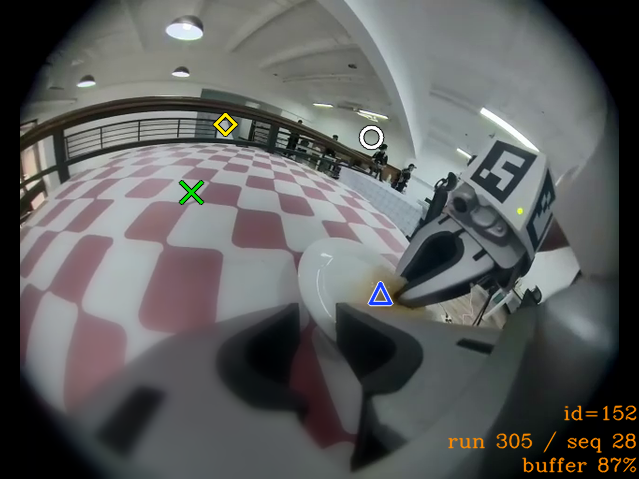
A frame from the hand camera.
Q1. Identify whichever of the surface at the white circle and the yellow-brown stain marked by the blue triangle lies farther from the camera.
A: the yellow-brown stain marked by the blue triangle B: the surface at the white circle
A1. B

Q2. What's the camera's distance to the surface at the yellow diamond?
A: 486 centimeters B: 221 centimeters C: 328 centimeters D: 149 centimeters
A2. C

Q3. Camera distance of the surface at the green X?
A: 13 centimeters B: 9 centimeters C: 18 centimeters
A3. C

